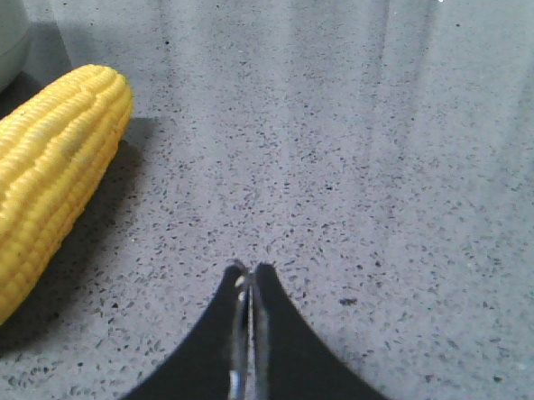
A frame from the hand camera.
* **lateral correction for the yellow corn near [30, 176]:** Left
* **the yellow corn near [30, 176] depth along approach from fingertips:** 0.05 meters
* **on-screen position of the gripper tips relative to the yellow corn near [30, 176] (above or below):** Below
